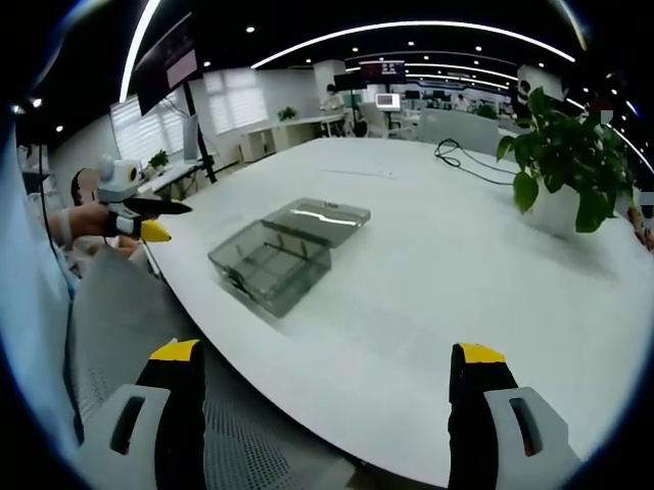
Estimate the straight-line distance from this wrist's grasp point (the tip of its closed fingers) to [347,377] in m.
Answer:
0.088

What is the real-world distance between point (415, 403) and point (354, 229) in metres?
0.252

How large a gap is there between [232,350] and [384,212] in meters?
0.359

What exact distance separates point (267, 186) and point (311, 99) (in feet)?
20.663

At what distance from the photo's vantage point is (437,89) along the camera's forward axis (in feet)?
13.904

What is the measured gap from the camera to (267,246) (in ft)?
1.242

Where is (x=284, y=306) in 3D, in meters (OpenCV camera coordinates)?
(-0.052, 0.069, 0.249)

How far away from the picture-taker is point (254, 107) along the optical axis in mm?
4259

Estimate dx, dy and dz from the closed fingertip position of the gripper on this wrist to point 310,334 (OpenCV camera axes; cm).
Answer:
(-2.4, 3.4, 10.5)

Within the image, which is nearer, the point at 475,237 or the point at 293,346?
the point at 293,346

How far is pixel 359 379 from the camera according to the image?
181 mm

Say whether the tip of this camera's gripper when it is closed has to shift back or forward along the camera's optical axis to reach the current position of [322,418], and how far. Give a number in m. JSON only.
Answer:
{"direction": "forward", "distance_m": 0.027}

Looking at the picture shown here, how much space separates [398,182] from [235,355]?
1.744 feet

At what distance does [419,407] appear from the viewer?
145mm

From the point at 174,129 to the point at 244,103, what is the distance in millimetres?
1797

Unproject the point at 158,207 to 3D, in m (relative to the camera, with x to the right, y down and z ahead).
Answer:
(-0.294, -0.073, 0.287)

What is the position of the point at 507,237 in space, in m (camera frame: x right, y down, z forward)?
(0.336, -0.023, 0.302)

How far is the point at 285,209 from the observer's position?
0.416 metres

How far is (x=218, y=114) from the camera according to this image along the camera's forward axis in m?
3.727

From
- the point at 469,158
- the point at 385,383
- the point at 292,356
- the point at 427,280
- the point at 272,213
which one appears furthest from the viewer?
the point at 469,158

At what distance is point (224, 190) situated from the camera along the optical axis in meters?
0.709

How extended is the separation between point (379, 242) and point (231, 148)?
17.028ft

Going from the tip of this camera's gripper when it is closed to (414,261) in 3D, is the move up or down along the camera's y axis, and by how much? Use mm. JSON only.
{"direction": "up", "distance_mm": 44}

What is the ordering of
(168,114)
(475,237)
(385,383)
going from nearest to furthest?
1. (385,383)
2. (475,237)
3. (168,114)

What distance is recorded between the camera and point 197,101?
3.268 m

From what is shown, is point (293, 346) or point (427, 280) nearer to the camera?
point (293, 346)
